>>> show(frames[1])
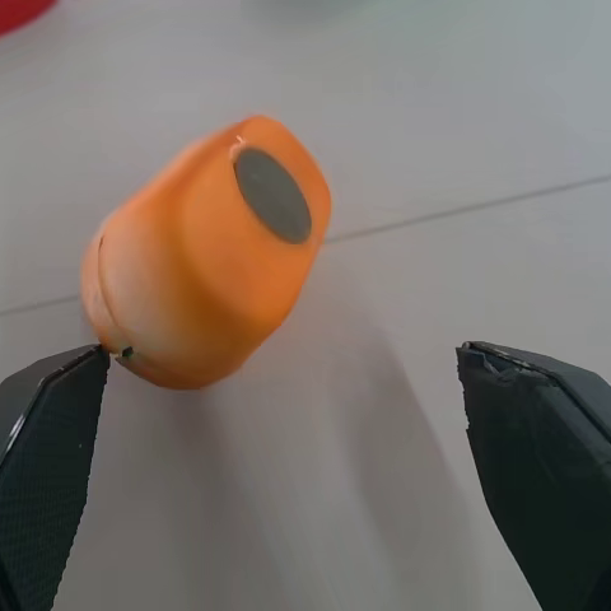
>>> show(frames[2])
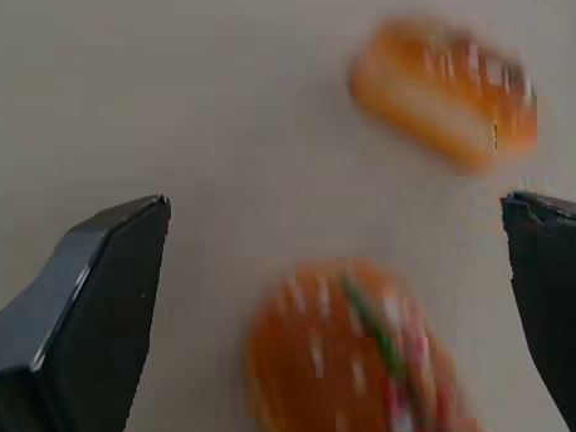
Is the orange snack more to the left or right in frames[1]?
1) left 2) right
1)
